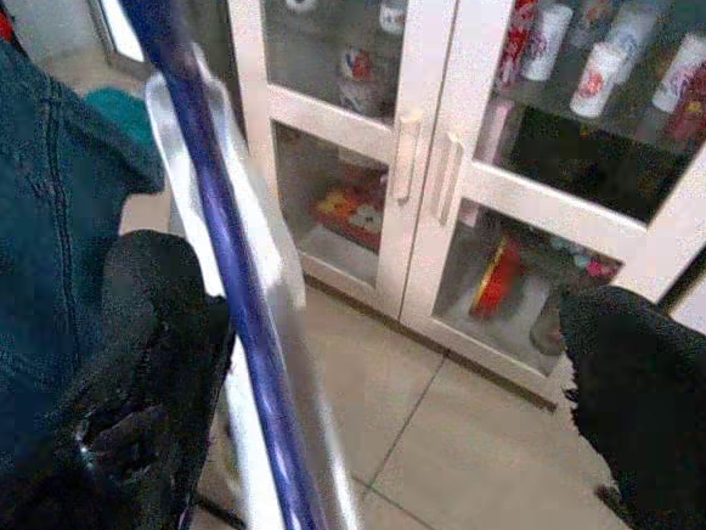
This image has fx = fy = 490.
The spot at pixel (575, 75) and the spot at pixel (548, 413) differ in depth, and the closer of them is the spot at pixel (575, 75).
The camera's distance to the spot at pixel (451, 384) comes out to one hundred six centimetres.
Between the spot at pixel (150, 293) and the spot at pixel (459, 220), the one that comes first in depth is the spot at pixel (150, 293).
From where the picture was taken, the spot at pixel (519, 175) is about seventy-four centimetres away.
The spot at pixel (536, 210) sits seventy-five centimetres from the camera.
